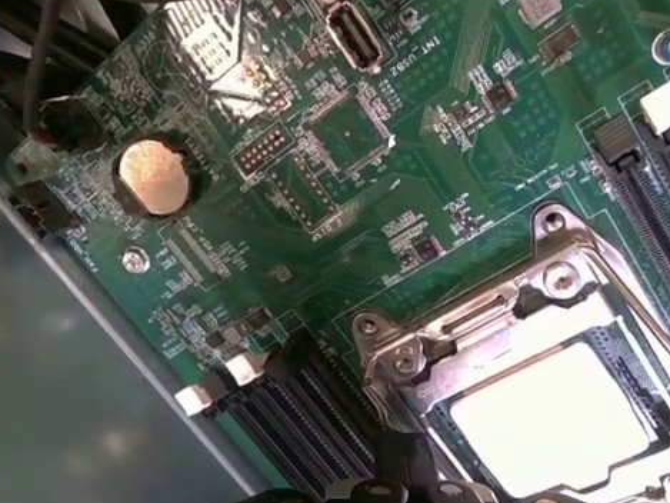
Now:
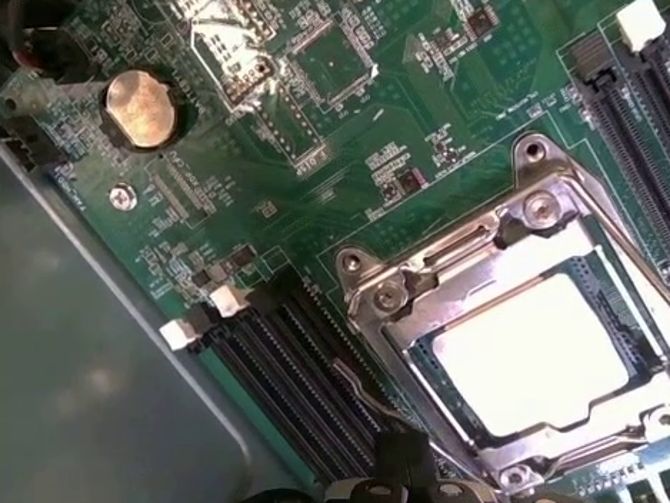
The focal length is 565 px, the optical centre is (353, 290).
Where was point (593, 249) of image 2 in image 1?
[614, 319]
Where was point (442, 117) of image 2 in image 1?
[460, 187]
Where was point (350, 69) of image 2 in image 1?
[367, 139]
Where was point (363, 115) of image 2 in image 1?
[380, 184]
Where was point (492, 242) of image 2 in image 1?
[511, 311]
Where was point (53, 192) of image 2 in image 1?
[65, 254]
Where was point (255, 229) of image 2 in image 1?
[269, 293]
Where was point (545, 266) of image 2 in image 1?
[565, 335]
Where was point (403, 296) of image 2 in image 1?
[421, 362]
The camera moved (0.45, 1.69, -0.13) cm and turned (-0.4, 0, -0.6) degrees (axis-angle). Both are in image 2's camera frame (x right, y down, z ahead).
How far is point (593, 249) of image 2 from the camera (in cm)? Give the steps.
Same point in image 1: (614, 319)
Lens distortion: small
Corrected for the turn = (614, 319) rotated by (0.4, 0, 0.6) degrees = (614, 318)
Disparity in y = 318 - 249 = 69 px
Pixels from centre = 318 - 290 = 28 px
Depth = (focal length * move down - pixels from centre * move ahead) / disparity = (565 * 1.69 - 28 * (-0.13)) / 69 = (954.85 - (-3.64)) / 69 = 958.49 / 69 = 13.9 cm
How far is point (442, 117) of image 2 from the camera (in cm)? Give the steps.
Same point in image 1: (460, 187)
Lens distortion: small
Corrected for the turn = (460, 187) rotated by (0.4, 0, 0.6) degrees = (461, 184)
Disparity in y = 184 - 117 = 67 px
Pixels from centre = 184 - 290 = -106 px
Depth = (focal length * move down - pixels from centre * move ahead) / disparity = (565 * 1.69 - (-106) * (-0.13)) / 67 = (954.85 - 13.78) / 67 = 941.07 / 67 = 14.0 cm
